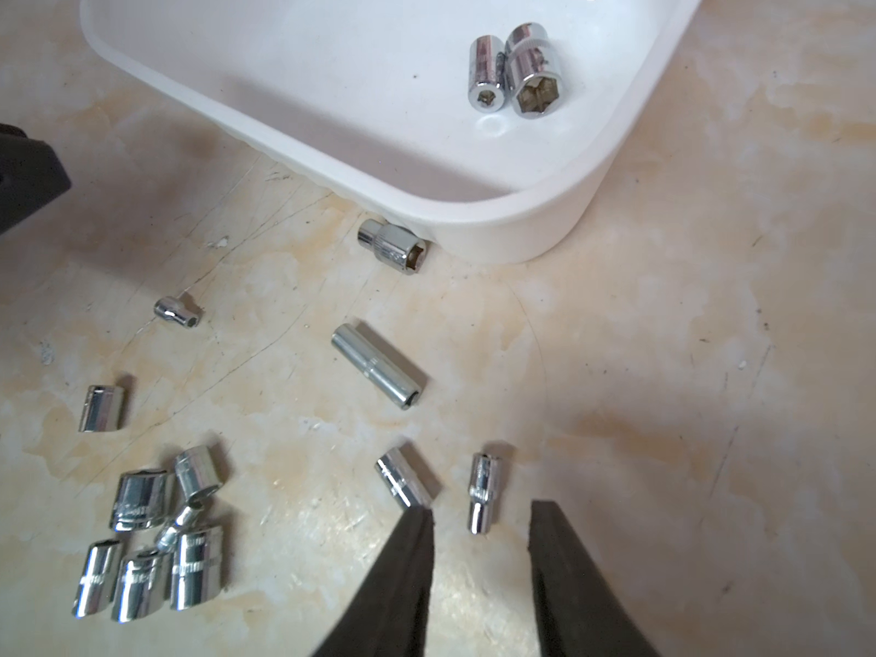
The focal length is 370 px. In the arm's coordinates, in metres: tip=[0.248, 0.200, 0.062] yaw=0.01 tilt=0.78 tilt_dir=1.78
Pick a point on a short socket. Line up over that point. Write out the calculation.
Short socket: at (489, 87)
Going straight down, the gripper lands at: (501, 503)
Gap right in the picture: about -0.001 m
Gap up in the picture: about 0.169 m
Picture right, in the arm's axes = (cos(yaw), sin(yaw)) = (cos(0.01), sin(0.01)) = (1.000, 0.010)
Picture up, in the arm's axes = (-sin(yaw), cos(yaw)) = (-0.010, 1.000)
Move = gap right * picture right + gap up * picture up = -0.001 * (1.000, 0.010) + 0.169 * (-0.010, 1.000) = (-0.003, 0.169) m
New position = tip + move = (0.248, 0.200) + (-0.003, 0.169) = (0.245, 0.369) m
Length of the move = sqrt((-0.003)^2 + 0.169^2) = 0.169 m
Lined up already (within 0.02 m)? 0.169 >= 0.02, so no
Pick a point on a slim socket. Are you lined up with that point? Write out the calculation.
Slim socket: at (350, 343)
Going straight down, the gripper lands at: (501, 503)
Gap right in the picture: about -0.064 m
Gap up in the picture: about 0.060 m
Picture right, in the arm's axes = (cos(yaw), sin(yaw)) = (cos(0.01), sin(0.01)) = (1.000, 0.010)
Picture up, in the arm's axes = (-sin(yaw), cos(yaw)) = (-0.010, 1.000)
Move = gap right * picture right + gap up * picture up = -0.064 * (1.000, 0.010) + 0.060 * (-0.010, 1.000) = (-0.065, 0.059) m
New position = tip + move = (0.248, 0.200) + (-0.065, 0.059) = (0.183, 0.259) m
Length of the move = sqrt((-0.065)^2 + 0.059^2) = 0.088 m
Lined up (within 0.02 m)? 0.088 >= 0.02, so no
